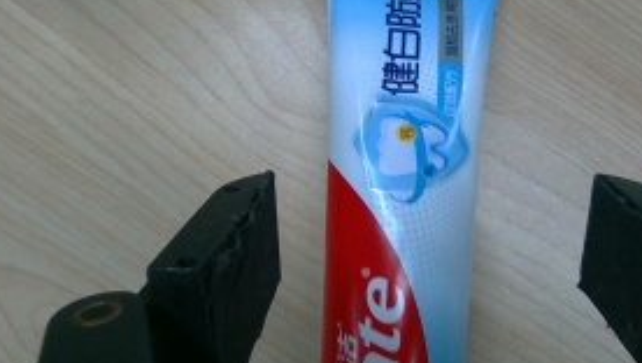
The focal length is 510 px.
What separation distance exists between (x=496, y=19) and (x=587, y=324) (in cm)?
10.1

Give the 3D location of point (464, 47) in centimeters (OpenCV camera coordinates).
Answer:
(4.2, -3.9, 14.2)

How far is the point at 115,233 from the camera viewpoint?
167 mm

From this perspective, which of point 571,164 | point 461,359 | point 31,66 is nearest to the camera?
point 461,359

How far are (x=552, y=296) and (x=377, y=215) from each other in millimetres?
66

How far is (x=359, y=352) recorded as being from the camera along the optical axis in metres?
0.125

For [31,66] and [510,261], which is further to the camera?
[31,66]

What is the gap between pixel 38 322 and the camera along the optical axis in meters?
0.166

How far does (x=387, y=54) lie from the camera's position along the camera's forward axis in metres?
0.142

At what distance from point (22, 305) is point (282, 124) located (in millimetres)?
97

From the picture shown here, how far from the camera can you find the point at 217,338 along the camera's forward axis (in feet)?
0.234

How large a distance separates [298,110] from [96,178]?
0.219ft

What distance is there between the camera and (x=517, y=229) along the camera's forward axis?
0.152 m

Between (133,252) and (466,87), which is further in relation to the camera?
(133,252)

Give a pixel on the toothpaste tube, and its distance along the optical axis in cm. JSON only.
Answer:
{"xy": [408, 184], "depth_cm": 13.2}

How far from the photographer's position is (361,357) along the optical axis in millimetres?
125

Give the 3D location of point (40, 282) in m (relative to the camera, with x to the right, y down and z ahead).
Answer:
(-0.085, 0.031, 0.168)

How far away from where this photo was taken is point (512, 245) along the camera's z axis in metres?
0.152
